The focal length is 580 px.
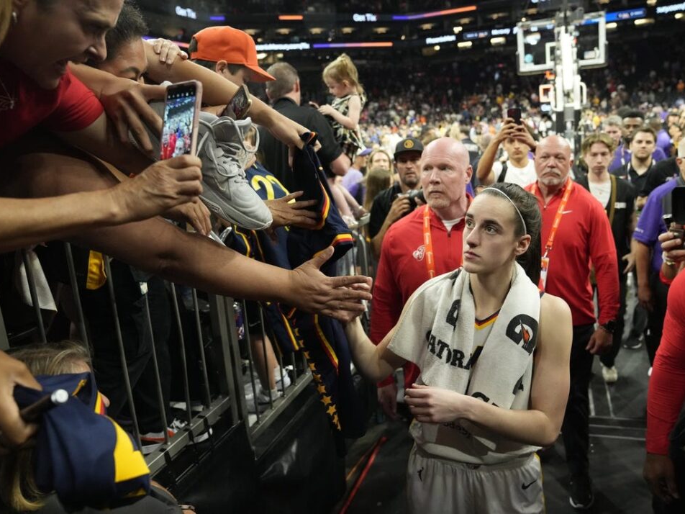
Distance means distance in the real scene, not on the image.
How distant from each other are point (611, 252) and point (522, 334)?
1975mm

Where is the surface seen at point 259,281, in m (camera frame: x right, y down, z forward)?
(-0.23, 0.07, 1.61)

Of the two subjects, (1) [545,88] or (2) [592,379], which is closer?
(2) [592,379]

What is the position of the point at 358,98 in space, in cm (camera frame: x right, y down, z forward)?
(14, -134, 492)

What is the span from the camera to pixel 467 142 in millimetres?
7952

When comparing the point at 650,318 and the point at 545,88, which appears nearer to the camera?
the point at 650,318

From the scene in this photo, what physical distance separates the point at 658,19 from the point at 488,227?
35993mm

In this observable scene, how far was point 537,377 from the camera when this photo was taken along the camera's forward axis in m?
2.13

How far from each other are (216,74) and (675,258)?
6.84 feet

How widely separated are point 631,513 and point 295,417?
6.84 ft

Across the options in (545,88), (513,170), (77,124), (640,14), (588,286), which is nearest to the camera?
(77,124)

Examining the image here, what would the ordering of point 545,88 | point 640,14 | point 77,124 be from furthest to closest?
point 640,14 > point 545,88 > point 77,124

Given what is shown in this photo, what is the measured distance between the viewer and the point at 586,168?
687cm

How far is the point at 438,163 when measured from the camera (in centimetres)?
329

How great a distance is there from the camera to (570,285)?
3.64 metres

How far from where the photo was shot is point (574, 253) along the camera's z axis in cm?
367

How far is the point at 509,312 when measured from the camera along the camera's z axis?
212cm

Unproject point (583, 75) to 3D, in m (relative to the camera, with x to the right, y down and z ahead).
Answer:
(13.35, -10.03, 32.24)

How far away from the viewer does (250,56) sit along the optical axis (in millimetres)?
2645

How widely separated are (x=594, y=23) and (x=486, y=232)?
11318 mm

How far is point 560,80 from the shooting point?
10.5 meters

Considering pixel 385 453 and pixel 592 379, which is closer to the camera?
pixel 385 453

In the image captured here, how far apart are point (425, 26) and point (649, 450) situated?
1549 inches
